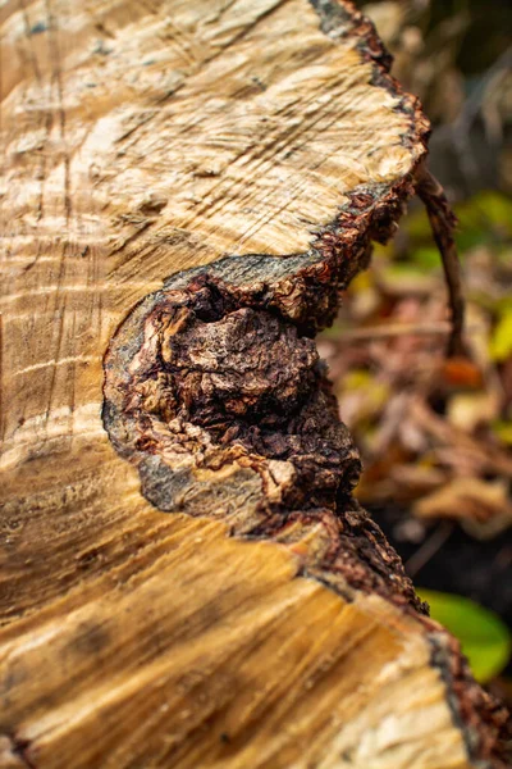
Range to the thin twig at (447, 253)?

0.424 m

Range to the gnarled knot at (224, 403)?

0.306 m

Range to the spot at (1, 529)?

0.280 m

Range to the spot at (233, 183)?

0.337 m

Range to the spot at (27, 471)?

0.286 m

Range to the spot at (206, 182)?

0.338 m

